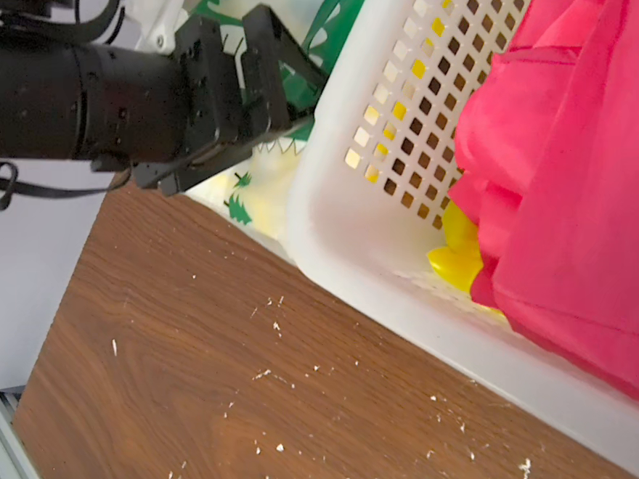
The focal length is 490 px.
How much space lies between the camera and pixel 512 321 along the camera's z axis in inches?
7.03

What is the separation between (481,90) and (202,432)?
0.28m

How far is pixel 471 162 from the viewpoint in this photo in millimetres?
215

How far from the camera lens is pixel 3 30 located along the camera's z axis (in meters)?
0.21

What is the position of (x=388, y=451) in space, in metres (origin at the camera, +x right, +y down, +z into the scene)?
(0.038, 0.110, 0.271)

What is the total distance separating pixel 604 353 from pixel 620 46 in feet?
0.33

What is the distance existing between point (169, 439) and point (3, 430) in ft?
0.86

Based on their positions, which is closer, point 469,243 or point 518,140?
point 518,140

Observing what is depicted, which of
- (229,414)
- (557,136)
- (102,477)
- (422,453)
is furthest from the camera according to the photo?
(102,477)

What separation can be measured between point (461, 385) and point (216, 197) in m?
0.22

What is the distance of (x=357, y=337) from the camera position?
0.30m

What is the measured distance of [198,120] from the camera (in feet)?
0.87

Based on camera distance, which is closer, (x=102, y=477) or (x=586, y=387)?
(x=586, y=387)

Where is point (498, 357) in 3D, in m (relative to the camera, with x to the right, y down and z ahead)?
(0.056, 0.035, 0.158)

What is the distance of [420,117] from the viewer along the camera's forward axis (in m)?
0.26

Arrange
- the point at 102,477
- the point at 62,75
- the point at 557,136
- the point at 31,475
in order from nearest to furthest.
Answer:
the point at 557,136
the point at 62,75
the point at 102,477
the point at 31,475

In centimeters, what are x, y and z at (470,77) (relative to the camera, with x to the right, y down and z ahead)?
(7.9, -7.9, 26.8)

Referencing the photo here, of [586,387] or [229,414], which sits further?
[229,414]

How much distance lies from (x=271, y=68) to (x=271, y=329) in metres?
0.16

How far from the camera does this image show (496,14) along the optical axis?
0.881 ft

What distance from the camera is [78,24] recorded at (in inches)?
9.39

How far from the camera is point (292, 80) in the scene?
0.30 meters

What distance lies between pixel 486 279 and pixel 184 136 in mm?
175
